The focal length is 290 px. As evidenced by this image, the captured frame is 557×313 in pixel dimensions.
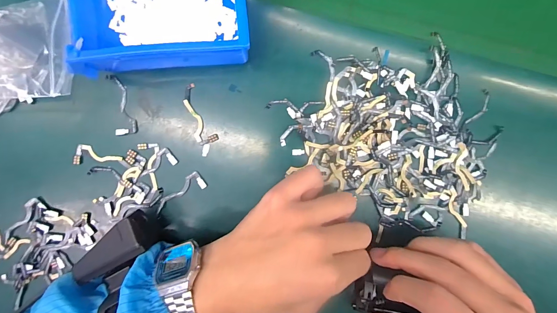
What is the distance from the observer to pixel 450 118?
253 millimetres

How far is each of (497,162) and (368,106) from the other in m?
0.128

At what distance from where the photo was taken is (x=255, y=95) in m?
0.257

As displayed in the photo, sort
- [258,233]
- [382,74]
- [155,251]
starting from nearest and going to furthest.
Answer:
[258,233], [155,251], [382,74]

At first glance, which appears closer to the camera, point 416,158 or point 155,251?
point 155,251

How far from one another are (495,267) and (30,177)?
15.31 inches

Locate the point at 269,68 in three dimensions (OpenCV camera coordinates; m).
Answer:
(-0.008, -0.077, 0.254)

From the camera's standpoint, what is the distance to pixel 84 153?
26.0cm

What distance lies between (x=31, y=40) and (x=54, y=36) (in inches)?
1.83

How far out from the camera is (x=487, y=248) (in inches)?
10.15

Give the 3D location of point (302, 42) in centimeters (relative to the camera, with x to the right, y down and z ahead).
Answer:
(2.0, -9.8, 25.1)

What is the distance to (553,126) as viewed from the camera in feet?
0.847

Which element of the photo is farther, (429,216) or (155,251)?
(429,216)

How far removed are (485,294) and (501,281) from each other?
2.3 centimetres

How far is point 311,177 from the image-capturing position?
221mm

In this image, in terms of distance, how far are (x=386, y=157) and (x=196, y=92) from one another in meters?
0.176

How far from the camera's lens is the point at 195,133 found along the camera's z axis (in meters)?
0.258

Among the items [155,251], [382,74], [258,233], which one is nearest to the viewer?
[258,233]

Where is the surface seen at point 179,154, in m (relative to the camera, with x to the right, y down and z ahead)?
(-0.088, -0.002, 0.260)

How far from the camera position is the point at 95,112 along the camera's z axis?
0.844 feet

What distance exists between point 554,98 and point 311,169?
231 millimetres

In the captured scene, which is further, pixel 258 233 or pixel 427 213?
pixel 427 213

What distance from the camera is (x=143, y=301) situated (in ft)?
0.669
